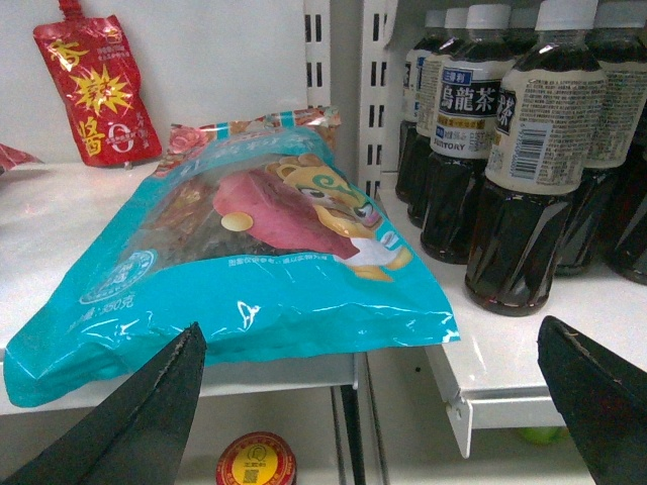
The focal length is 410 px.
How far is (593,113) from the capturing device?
23.7 centimetres

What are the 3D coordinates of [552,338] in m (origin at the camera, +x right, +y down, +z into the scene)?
(0.050, 0.020, 0.093)

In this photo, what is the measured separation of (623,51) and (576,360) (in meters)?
0.283

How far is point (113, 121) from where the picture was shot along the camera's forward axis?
45.4cm

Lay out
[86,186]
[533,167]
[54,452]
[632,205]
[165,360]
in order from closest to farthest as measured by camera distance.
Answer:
[54,452] < [165,360] < [533,167] < [632,205] < [86,186]

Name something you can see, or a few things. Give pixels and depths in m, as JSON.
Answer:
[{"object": "turquoise snack bag", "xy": [232, 274], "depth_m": 0.201}, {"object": "red pouch", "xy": [94, 92], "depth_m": 0.443}, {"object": "white side shelf", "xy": [60, 202], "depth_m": 0.393}]

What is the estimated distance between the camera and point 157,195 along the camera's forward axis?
0.347m

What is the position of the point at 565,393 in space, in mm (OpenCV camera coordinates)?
(50, 31, 89)

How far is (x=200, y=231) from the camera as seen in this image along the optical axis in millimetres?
243

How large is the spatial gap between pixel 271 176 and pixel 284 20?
0.835 ft

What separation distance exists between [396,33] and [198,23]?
219 millimetres

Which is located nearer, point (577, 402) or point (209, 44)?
point (577, 402)

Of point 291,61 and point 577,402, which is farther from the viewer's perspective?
point 291,61

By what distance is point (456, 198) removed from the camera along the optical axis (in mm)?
349

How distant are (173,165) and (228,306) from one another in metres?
0.294

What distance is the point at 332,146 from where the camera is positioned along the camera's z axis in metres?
0.433

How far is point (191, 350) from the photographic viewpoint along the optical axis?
9.0 centimetres

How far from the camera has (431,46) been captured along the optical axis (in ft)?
1.308
